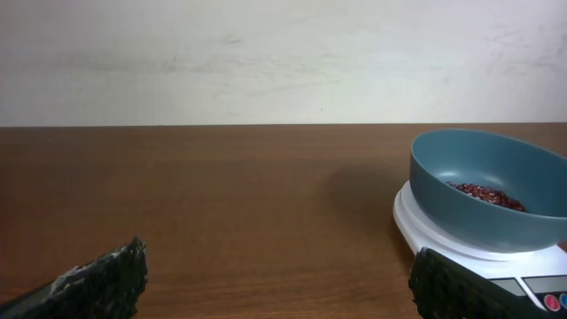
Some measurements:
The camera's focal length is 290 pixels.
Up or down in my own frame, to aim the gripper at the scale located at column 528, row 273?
Go down.

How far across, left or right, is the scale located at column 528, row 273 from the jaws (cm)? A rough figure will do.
Maybe 24 cm to the right.

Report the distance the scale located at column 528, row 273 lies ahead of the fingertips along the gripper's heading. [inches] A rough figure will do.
It's 5 in.

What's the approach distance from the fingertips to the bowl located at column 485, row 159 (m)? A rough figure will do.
Around 0.26 m forward.

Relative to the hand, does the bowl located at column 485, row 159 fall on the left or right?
Hmm, right.

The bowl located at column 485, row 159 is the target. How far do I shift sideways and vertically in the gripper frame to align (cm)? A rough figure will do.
Shift 26 cm to the right and 9 cm down.

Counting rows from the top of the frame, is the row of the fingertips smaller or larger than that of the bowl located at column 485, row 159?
The row number is larger for the fingertips.

